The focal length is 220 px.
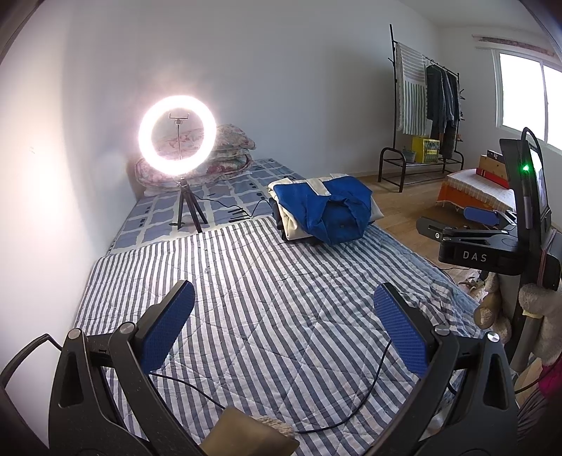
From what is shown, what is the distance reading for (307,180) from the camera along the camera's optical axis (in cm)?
75.0

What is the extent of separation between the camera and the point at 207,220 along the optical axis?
83.6 cm

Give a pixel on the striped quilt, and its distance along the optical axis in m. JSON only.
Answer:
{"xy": [266, 301], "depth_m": 0.458}

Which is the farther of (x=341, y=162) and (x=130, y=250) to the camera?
(x=341, y=162)

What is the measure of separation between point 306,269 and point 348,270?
0.347 feet

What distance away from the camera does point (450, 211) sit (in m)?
1.434

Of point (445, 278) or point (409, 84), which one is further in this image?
point (409, 84)

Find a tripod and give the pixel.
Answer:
(177, 137)

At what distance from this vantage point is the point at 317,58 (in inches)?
58.00

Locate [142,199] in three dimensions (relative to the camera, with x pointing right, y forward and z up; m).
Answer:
(-0.831, 1.095, 0.135)

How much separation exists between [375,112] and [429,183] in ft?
3.251

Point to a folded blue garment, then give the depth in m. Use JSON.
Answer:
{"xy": [328, 214], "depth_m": 0.605}

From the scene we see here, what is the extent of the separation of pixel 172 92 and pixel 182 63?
0.237 meters

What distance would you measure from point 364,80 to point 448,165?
1923 millimetres

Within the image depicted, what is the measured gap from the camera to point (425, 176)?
2.233 metres

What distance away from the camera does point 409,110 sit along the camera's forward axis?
1.718m

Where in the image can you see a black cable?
(359, 408)

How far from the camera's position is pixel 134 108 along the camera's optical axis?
1.130 m

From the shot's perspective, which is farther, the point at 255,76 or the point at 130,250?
the point at 255,76

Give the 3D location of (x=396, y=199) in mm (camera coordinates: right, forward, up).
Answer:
(943, 1616, 185)

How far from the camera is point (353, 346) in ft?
1.114
